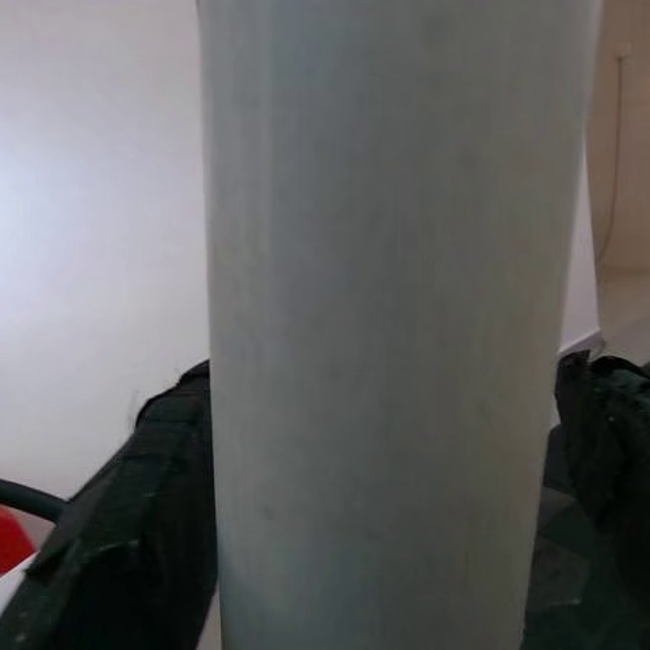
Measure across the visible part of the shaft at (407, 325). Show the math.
Physical size ≈ 4.1 cm
Opposite edges: (210, 325), (562, 325)
Apparent size = 562 - 210 = 352 px
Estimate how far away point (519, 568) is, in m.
0.067
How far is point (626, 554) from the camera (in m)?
0.071
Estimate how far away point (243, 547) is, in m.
0.064
